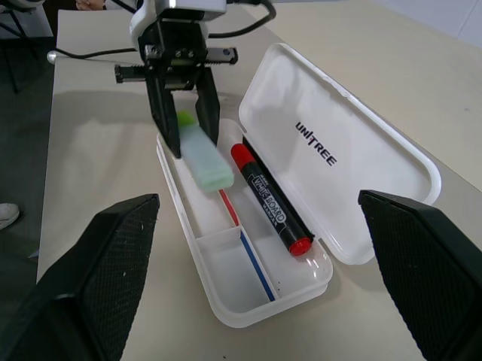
Grasp planning: width of the red marker?
=> ~16mm.
Along the viewing direction, how far away is the red marker?
=> ~213mm.
